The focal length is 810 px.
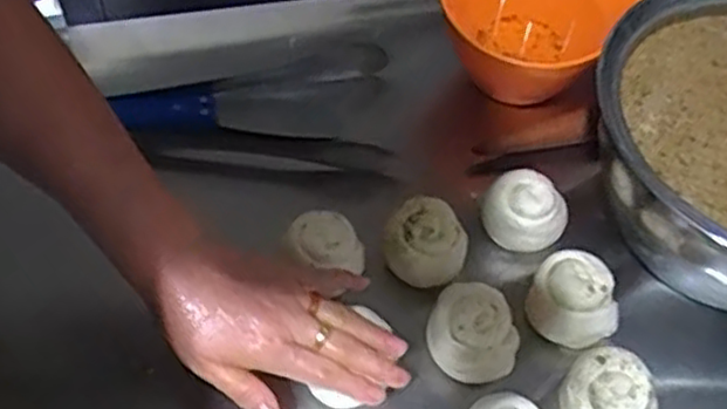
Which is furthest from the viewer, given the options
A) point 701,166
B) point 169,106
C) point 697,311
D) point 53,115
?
point 169,106

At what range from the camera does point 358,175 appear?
0.649 metres

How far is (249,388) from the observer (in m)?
0.500

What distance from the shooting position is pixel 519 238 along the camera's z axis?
608 mm

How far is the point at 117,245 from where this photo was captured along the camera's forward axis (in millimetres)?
483

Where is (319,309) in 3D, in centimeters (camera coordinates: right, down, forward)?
(-2.8, 6.6, 51.0)

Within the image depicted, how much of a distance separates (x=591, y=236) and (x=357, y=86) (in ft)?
0.773

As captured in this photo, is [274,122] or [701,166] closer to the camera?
[701,166]

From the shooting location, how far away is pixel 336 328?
0.509m

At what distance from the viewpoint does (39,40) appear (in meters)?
0.458

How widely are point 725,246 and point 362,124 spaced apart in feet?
1.062

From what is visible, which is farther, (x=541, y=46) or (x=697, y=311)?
(x=541, y=46)

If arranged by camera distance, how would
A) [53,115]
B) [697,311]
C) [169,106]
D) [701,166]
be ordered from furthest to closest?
1. [169,106]
2. [697,311]
3. [701,166]
4. [53,115]

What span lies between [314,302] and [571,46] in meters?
0.334

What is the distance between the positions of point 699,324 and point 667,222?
0.390ft

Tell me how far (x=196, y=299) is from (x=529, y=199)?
25.4 centimetres

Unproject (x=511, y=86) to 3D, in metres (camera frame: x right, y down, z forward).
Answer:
(0.122, -0.098, 0.669)

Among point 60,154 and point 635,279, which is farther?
point 635,279

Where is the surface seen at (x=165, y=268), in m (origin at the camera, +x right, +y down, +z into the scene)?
(-0.117, 0.038, 0.481)

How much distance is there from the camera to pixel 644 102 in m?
0.571

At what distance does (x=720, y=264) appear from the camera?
0.518 meters

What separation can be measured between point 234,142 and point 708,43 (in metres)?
0.376

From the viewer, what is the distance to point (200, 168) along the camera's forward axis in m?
0.662
